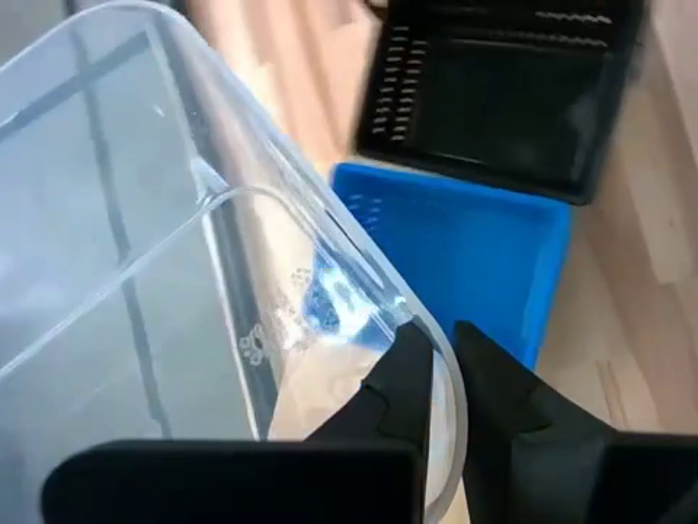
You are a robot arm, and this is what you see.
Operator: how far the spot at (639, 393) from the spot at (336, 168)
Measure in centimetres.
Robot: They're about 27.5 centimetres apart.
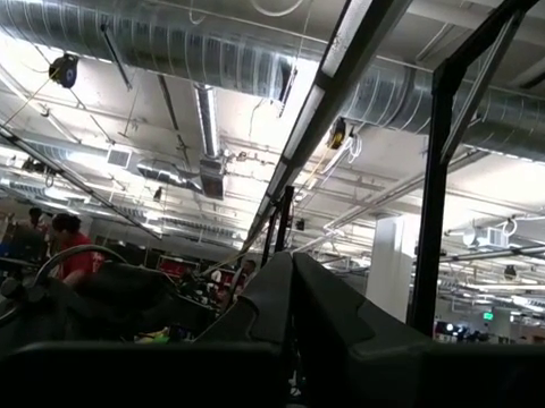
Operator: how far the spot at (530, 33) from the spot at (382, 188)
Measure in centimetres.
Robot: They're about 286.4 centimetres apart.
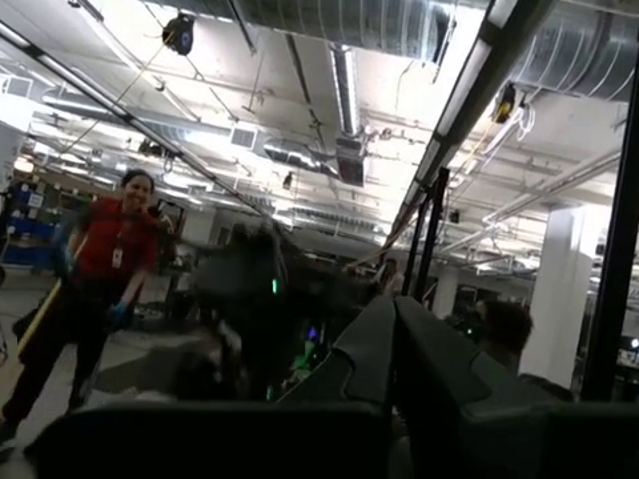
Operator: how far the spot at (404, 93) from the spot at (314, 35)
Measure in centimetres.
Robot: They're about 143.9 centimetres apart.
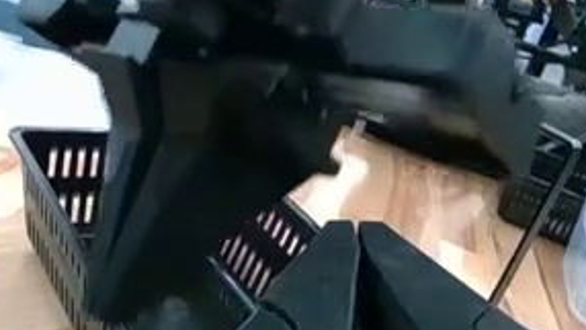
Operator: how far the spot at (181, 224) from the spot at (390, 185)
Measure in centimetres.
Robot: They're about 48.0 centimetres apart.
